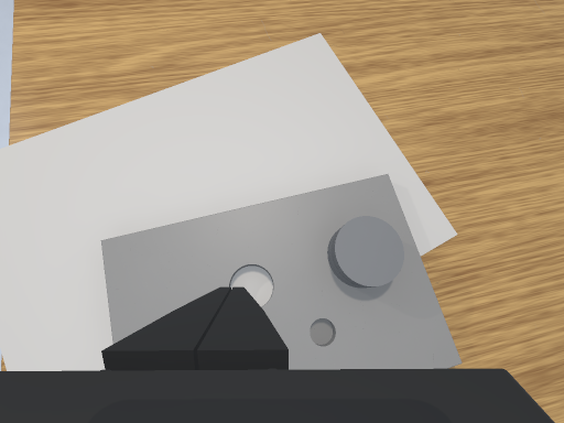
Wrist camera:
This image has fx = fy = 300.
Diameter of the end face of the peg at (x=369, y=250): 4.6 cm
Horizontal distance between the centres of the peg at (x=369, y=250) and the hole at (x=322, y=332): 5.8 cm
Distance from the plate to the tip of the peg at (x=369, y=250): 2.1 cm
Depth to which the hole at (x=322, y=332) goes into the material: 0.8 cm
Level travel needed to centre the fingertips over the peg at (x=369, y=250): 8.8 cm
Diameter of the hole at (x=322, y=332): 1.7 cm
